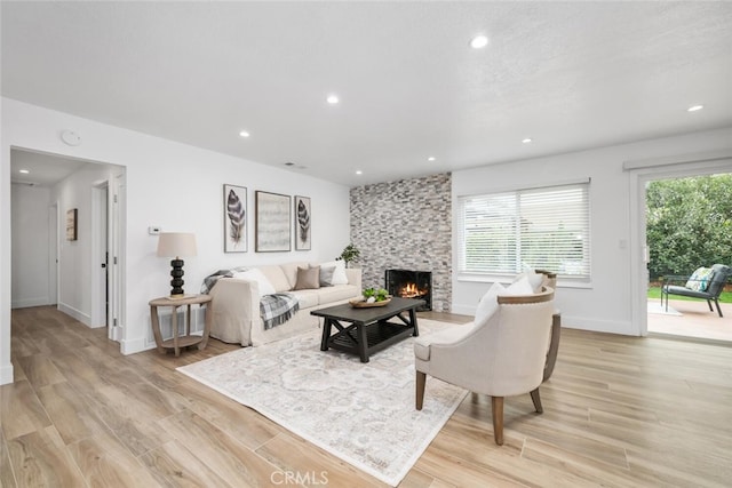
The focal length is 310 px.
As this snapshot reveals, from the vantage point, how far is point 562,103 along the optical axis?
9.37ft

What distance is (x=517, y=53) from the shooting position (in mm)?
2078

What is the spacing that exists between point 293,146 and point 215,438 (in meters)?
3.30

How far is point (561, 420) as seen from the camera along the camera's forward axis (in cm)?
208

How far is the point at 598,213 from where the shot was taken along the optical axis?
167 inches

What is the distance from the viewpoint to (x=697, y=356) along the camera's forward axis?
3.24m

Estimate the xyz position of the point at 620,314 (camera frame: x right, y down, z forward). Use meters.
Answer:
(3.40, 0.95, 4.12)

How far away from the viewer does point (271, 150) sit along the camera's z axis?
4.23m

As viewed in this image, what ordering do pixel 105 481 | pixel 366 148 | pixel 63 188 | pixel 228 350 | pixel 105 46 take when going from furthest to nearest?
1. pixel 63 188
2. pixel 366 148
3. pixel 228 350
4. pixel 105 46
5. pixel 105 481

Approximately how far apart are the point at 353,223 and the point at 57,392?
5106mm

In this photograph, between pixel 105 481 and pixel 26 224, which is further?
pixel 26 224

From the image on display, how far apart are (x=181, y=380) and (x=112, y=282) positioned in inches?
82.5

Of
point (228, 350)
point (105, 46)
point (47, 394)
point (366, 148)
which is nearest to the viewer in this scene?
point (105, 46)

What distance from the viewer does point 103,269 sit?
178 inches

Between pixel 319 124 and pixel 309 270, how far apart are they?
8.30 ft

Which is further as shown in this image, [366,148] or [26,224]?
[26,224]

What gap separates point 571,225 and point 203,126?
16.4 feet

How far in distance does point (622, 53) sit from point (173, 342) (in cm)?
471

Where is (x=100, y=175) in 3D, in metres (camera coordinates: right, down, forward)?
(-3.66, -0.95, 4.25)

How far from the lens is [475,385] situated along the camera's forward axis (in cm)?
190

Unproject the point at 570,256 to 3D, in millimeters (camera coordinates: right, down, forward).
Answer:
(2972, 183, 4488)

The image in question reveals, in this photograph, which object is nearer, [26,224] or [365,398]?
[365,398]

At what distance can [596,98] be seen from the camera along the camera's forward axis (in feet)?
9.09
